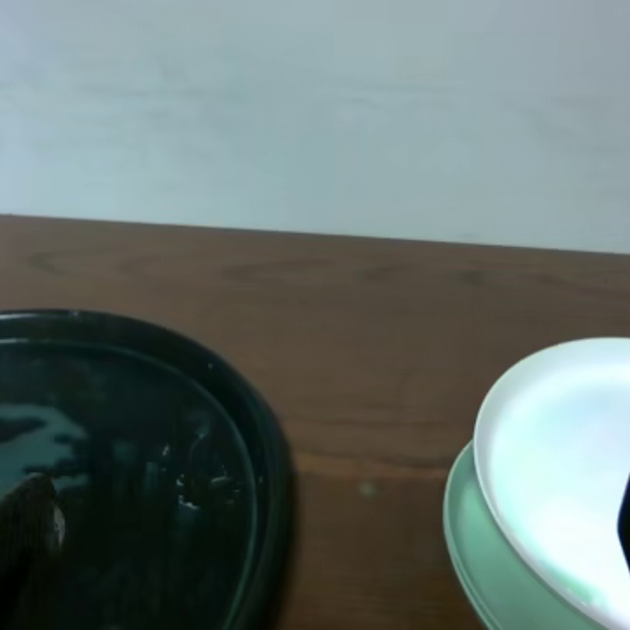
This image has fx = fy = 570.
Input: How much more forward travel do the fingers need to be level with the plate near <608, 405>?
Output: 20.1 cm
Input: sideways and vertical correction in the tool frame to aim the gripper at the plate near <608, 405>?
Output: right 15.8 cm, down 11.1 cm
